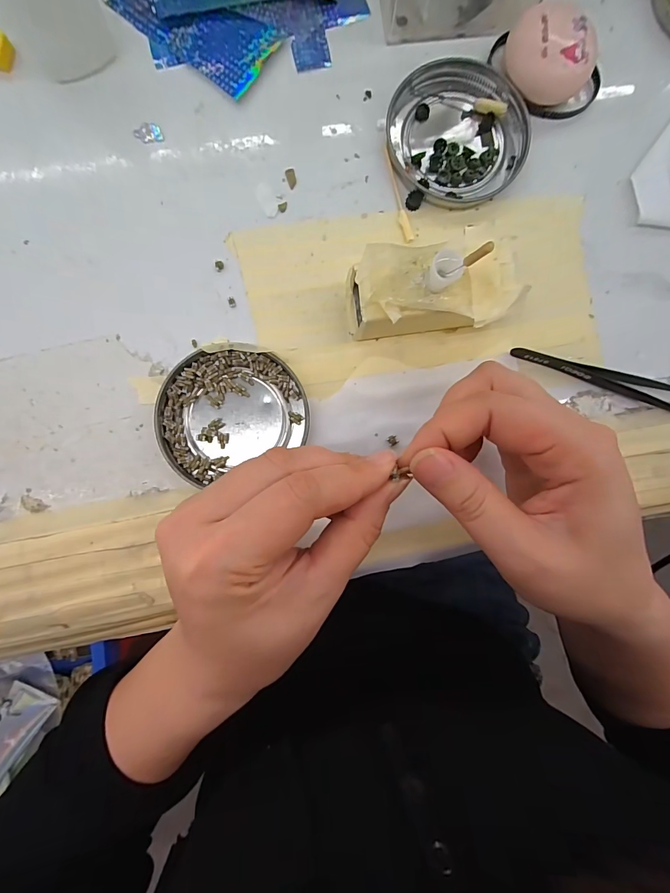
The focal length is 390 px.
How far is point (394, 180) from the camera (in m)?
0.221
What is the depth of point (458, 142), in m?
0.218
